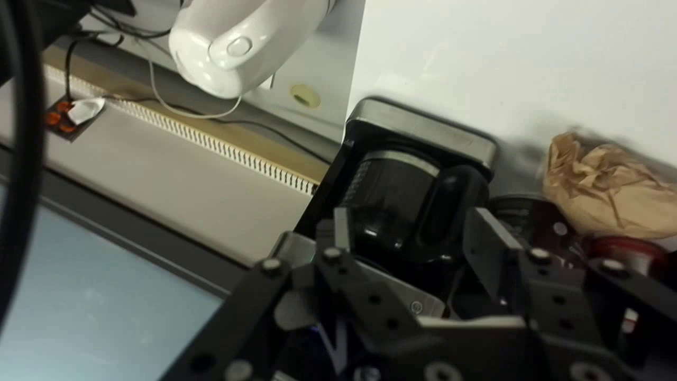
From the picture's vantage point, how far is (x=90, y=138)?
0.828 m

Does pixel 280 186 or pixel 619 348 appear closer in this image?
pixel 619 348

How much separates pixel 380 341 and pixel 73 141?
3.103 ft

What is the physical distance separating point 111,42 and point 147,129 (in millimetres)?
279

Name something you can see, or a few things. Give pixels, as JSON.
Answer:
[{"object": "dark glass carafe", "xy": [389, 201]}]

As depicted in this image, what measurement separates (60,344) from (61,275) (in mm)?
134

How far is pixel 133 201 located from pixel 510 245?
2.592ft

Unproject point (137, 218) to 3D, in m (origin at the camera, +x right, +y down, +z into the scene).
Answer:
(-0.400, 0.051, 0.763)

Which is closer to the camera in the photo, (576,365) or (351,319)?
(576,365)

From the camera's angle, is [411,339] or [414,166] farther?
[414,166]

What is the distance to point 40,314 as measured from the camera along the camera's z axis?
75.9 centimetres

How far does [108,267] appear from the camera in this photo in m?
0.797

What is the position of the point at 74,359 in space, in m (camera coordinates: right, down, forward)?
(-0.503, 0.315, 0.734)

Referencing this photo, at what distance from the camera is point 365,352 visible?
0.092 metres

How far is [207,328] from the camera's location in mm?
92

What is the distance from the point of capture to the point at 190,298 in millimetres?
787

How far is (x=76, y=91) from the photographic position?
2.840 ft

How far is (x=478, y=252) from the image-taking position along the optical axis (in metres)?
0.153
